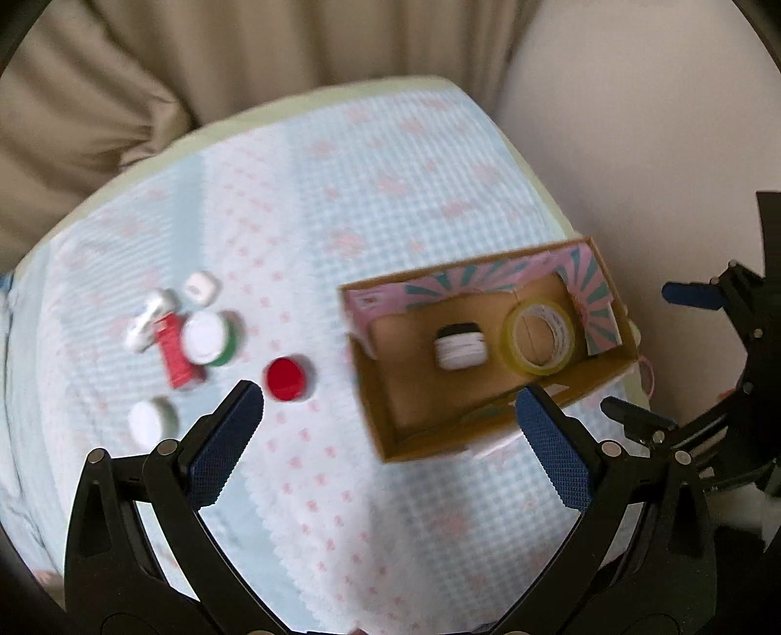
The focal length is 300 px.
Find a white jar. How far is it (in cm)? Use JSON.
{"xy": [460, 346], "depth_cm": 32.2}
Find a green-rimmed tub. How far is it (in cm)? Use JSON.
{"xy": [213, 337], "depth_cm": 34.5}
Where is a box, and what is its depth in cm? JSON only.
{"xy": [376, 410], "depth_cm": 28.4}
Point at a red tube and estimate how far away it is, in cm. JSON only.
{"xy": [177, 359], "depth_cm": 33.5}
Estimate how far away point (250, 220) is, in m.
0.453
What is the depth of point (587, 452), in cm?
6.2
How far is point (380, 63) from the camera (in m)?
0.558
